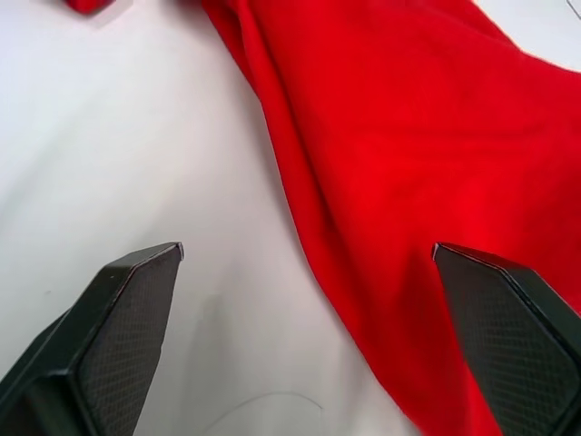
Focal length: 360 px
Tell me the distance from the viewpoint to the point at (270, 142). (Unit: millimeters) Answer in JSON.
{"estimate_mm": 142}
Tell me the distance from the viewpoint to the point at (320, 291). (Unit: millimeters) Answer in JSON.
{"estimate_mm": 122}
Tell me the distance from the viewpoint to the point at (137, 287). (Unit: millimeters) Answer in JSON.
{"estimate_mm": 73}
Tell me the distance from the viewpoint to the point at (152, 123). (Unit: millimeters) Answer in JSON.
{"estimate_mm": 139}
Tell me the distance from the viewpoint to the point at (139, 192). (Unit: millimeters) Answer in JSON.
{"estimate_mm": 126}
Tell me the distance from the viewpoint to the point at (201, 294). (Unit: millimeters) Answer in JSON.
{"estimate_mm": 116}
